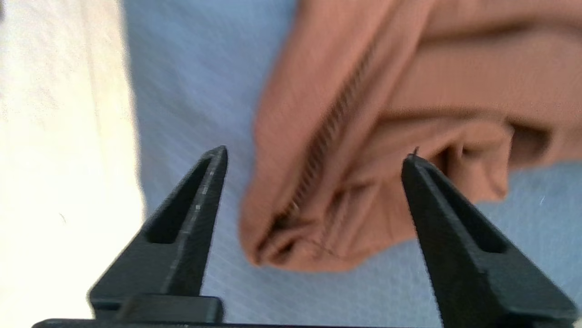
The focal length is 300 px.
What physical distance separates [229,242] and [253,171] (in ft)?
0.15

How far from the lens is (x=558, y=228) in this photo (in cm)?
19.7

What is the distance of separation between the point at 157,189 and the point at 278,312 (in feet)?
0.38

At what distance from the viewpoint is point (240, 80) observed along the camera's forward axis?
7.49 inches

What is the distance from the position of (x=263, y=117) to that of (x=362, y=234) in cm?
9.3

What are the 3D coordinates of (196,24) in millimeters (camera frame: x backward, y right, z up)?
(-188, -61, 93)

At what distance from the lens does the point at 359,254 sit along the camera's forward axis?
0.602 ft

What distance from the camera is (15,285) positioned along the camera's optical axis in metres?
0.20

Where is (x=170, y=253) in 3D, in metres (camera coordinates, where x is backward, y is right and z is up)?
(-0.069, -0.028, -0.020)

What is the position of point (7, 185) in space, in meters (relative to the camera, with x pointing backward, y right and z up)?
(-0.193, -0.188, -0.011)

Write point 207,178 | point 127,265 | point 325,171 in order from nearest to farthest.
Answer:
point 127,265 < point 207,178 < point 325,171

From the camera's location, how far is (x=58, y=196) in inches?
7.77

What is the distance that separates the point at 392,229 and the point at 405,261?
0.94 inches

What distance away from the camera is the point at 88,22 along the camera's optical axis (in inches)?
7.59

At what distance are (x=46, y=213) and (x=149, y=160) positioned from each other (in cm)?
7.7

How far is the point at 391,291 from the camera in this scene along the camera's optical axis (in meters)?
0.19

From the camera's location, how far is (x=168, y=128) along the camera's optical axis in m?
0.20

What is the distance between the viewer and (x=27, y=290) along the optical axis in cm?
19.8

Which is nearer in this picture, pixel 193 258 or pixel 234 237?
pixel 193 258

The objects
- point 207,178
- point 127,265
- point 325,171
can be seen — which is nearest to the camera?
point 127,265

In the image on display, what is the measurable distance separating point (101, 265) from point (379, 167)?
0.650ft

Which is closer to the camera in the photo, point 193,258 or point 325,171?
point 193,258

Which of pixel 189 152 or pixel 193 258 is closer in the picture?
pixel 193 258
